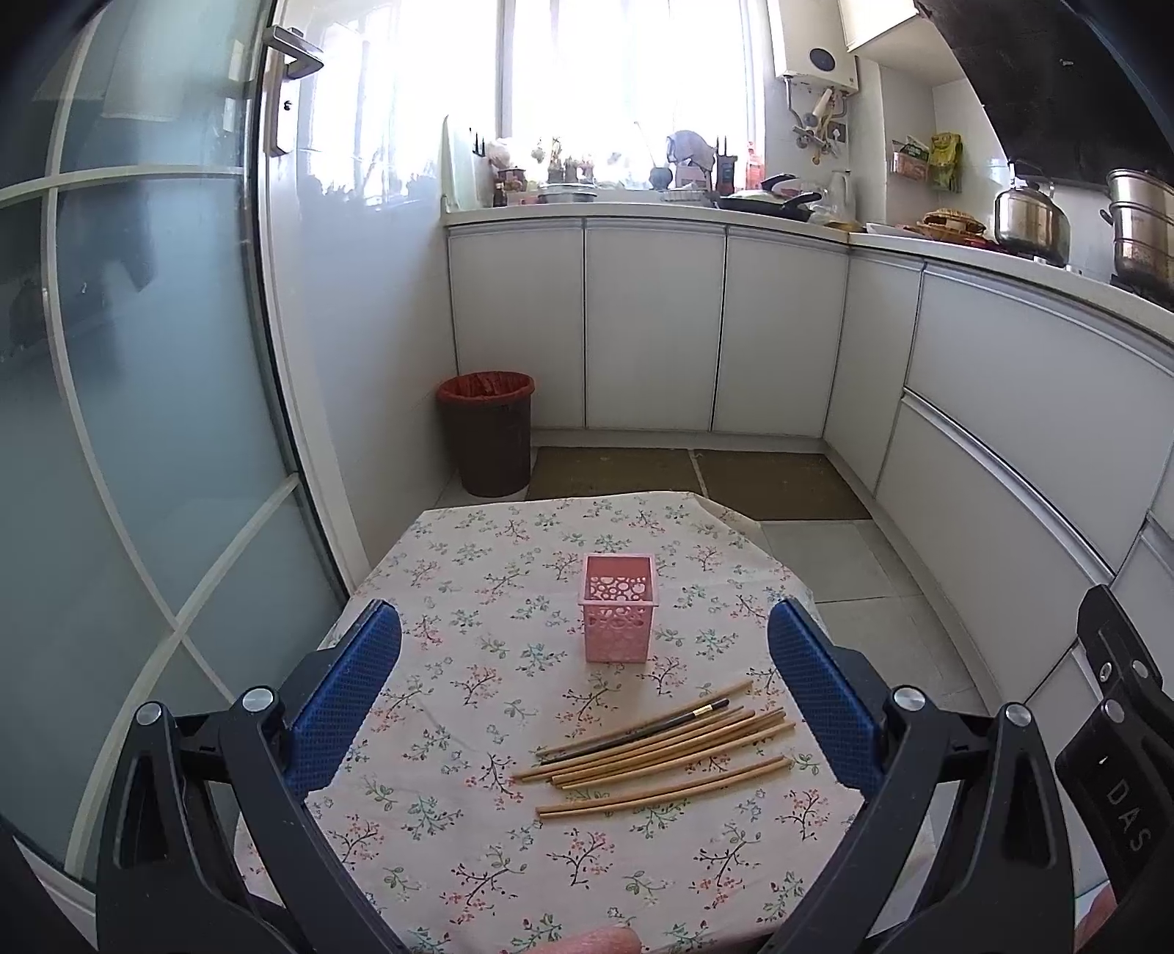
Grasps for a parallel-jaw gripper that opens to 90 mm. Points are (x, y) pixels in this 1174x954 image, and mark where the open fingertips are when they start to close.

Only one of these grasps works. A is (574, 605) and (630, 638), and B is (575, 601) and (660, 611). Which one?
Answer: B

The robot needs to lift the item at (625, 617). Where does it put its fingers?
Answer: [[576, 588], [660, 595]]

